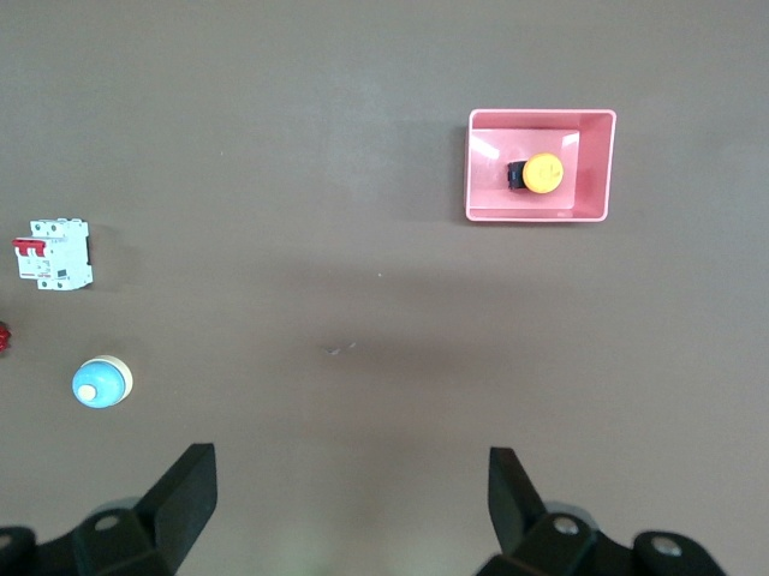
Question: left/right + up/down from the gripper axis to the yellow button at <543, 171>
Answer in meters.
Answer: You'd move 0.168 meters right and 0.142 meters up.

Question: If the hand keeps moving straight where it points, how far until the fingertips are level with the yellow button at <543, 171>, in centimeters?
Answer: That'd be 31.0 centimeters.

